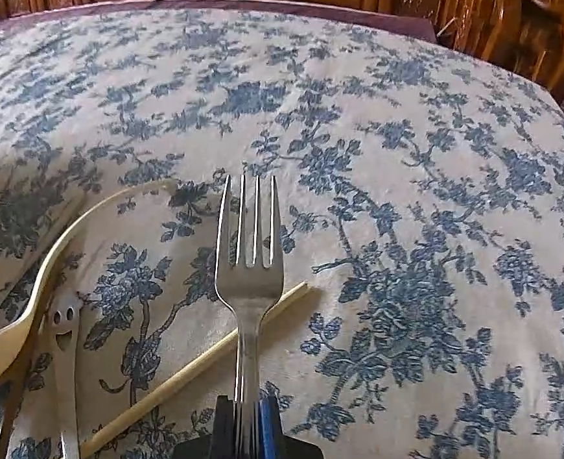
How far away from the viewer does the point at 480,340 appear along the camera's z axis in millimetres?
173

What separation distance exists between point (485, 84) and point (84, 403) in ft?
1.64

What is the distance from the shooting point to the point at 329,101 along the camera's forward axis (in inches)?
12.63

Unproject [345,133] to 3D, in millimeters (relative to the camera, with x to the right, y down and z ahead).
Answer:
(47, -72, 287)

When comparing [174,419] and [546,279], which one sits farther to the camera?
[546,279]

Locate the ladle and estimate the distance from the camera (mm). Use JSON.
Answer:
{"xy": [22, 322], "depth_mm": 138}

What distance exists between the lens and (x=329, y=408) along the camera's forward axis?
14.5cm

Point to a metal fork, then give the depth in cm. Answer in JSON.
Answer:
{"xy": [249, 263], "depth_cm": 16.0}

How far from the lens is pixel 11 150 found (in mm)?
263

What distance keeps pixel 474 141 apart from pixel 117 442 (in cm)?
33.0

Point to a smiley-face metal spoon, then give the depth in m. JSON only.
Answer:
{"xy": [64, 341], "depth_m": 0.155}

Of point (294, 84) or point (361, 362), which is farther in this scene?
point (294, 84)

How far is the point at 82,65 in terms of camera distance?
0.38 metres

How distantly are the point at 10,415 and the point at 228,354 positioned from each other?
102mm

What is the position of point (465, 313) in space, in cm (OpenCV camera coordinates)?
(9.3, 3.8, 18.4)

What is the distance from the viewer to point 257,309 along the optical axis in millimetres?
149

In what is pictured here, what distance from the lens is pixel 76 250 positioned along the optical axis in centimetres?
19.3

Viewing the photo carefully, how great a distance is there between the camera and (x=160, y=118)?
0.29 m

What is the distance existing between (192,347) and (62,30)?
593 millimetres

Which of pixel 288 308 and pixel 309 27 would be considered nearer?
pixel 288 308
